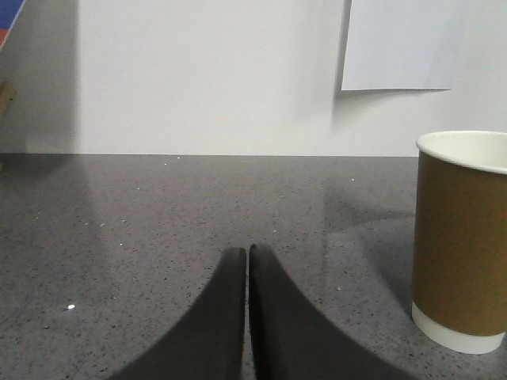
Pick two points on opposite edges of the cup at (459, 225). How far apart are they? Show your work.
Actual span ≈ 14.8 cm
Edge pixels: (459, 131), (459, 351)
Apparent span = 351 − 131 = 220 px
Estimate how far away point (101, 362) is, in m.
0.252
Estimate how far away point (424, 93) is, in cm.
63.8
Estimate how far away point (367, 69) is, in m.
0.583
